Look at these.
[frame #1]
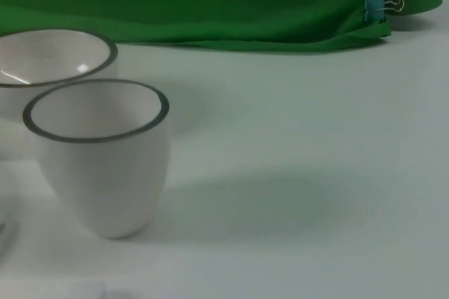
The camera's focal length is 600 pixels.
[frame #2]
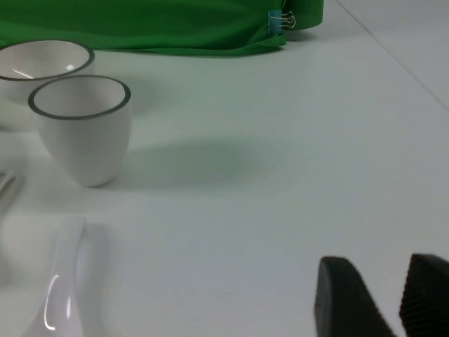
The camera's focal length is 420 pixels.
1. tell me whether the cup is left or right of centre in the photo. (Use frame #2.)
Left.
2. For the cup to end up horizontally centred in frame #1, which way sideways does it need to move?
Right.
